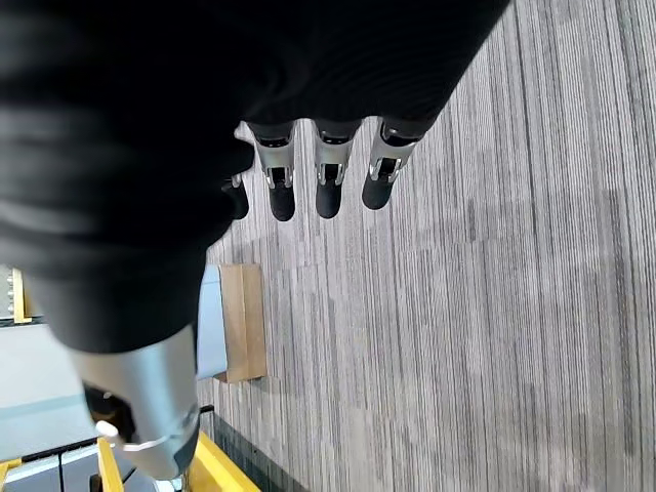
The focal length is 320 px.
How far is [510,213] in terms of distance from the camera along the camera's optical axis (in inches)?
18.64

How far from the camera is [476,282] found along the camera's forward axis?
51.8 cm

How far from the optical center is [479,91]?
49.6 centimetres

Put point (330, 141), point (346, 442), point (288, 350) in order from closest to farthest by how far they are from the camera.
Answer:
point (330, 141)
point (346, 442)
point (288, 350)

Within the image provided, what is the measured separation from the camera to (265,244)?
983 millimetres

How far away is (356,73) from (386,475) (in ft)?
2.663

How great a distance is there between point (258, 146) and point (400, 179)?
507 millimetres

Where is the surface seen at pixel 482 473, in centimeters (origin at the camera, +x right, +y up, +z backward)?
(28.3, -35.3, -54.1)

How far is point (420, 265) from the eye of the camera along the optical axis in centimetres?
59.0

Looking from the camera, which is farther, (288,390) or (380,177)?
(288,390)

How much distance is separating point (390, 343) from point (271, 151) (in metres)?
0.581

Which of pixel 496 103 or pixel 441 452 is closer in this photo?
pixel 496 103

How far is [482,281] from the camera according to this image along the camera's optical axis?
510mm

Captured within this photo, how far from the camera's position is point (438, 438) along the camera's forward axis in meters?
0.596

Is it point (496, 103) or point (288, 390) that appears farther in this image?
point (288, 390)

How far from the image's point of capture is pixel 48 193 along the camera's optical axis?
4.6 cm

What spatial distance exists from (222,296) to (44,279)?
94.0cm

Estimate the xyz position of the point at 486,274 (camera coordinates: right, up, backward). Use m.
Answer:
(0.270, -0.020, -0.505)

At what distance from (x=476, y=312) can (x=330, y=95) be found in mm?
533

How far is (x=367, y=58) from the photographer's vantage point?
63mm

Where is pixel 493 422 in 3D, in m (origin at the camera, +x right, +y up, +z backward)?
(0.289, -0.258, -0.519)

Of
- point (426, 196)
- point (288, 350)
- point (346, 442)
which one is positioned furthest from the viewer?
point (288, 350)

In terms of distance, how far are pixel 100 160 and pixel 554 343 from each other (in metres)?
0.555
